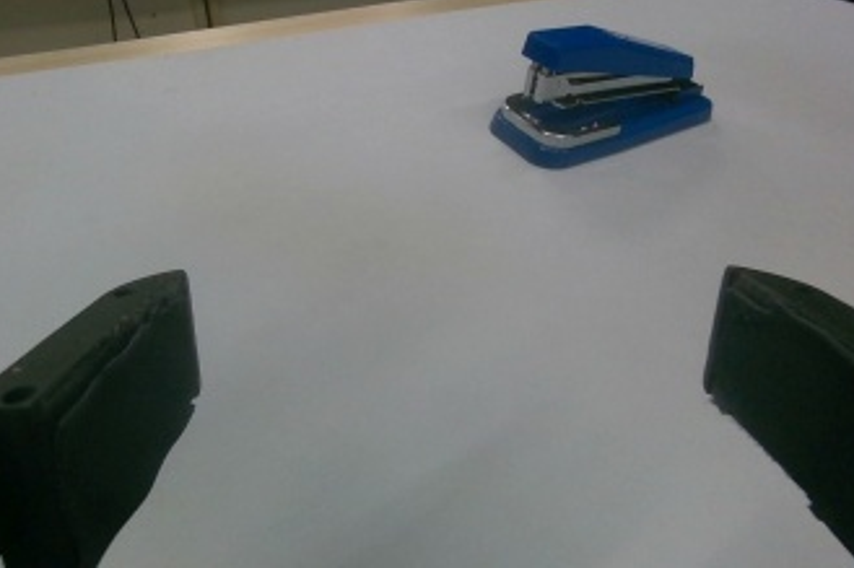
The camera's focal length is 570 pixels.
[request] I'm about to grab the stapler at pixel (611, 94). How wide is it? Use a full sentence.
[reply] Measured across, the stapler at pixel (611, 94) comes to 6.6 centimetres.
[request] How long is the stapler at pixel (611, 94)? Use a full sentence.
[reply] The overall length of the stapler at pixel (611, 94) works out to 11.5 centimetres.
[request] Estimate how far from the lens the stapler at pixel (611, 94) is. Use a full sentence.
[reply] Seen from the camera, the stapler at pixel (611, 94) lies at a depth of 30.1 centimetres.
